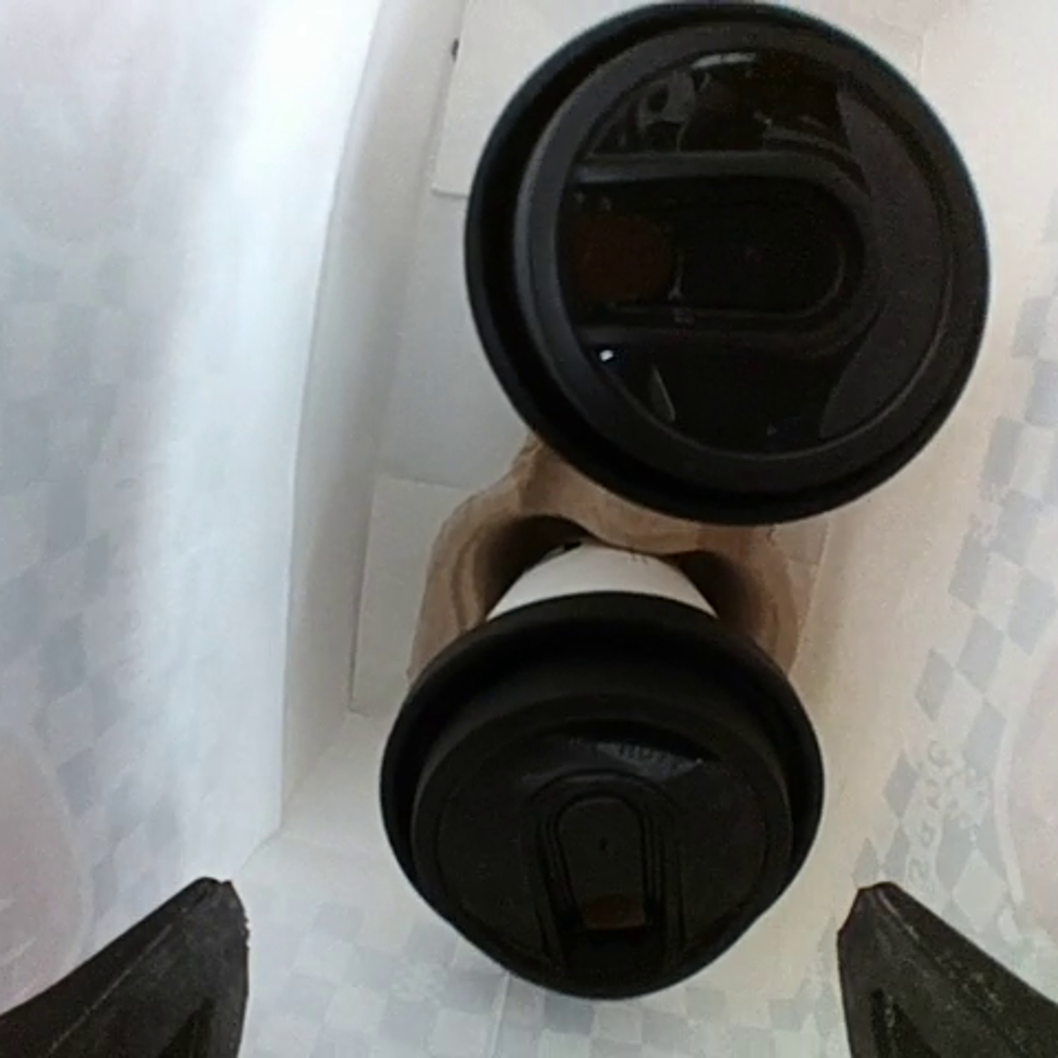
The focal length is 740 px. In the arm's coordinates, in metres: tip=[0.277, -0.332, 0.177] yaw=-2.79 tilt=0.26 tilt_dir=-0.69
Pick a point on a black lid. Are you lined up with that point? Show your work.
Black lid: pixel (726, 252)
Going straight down, the gripper lands at: (571, 811)
Offset right in the image ≈ 0.022 m
Offset up in the image ≈ 0.093 m
Image right, in the arm's axes = (cos(yaw), sin(yaw)) = (cos(-2.79), sin(-2.79)) = (-0.939, -0.344)
Image up, in the arm's axes = (-sin(yaw), cos(yaw)) = (0.344, -0.939)
Move = offset right · image right + offset up · image up = 0.022 · (-0.939, -0.344) + 0.093 · (0.344, -0.939) = (0.011, -0.095) m
Goal = tip + move = (0.277, -0.332) + (0.011, -0.095) = (0.288, -0.427) m
Length of the move = √(0.011² + (-0.095)²) = 0.096 m
Lined up (within 0.02 m)? 0.096 ≥ 0.02, so no
